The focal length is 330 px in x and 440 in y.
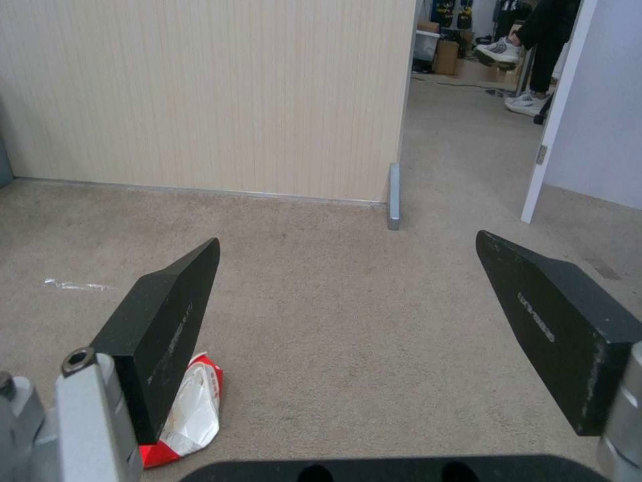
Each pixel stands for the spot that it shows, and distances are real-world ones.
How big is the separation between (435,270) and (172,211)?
2.582 feet

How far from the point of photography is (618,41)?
1.001 metres

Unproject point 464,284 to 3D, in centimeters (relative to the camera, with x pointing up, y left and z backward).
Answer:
(-8.5, -36.4, -83.4)

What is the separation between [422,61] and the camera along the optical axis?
3.282 meters

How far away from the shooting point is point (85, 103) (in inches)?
38.94

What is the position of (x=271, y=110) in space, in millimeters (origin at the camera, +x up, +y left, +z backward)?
(297, 156, -988)

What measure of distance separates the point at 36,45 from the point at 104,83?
0.178 metres

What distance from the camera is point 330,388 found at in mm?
575

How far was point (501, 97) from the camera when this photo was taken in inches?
104.67

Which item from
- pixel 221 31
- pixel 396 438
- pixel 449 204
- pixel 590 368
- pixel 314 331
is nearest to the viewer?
pixel 590 368

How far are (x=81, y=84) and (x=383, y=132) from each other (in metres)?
0.917

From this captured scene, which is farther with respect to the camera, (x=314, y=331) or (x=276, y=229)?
(x=276, y=229)

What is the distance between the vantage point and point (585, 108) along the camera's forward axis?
43.08 inches

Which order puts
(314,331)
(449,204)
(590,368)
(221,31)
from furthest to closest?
(449,204) > (221,31) > (314,331) > (590,368)

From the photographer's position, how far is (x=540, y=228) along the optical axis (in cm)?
109.0

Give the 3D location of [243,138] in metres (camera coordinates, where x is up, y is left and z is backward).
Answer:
(0.244, 0.250, -1.034)

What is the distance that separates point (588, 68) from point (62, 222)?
1649 mm

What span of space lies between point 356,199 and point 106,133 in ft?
2.713

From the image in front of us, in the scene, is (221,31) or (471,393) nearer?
(471,393)

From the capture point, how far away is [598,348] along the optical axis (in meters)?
0.079

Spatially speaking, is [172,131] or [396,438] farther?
[172,131]

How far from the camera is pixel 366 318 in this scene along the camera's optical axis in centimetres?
71.7

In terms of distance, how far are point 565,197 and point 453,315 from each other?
90.9 cm
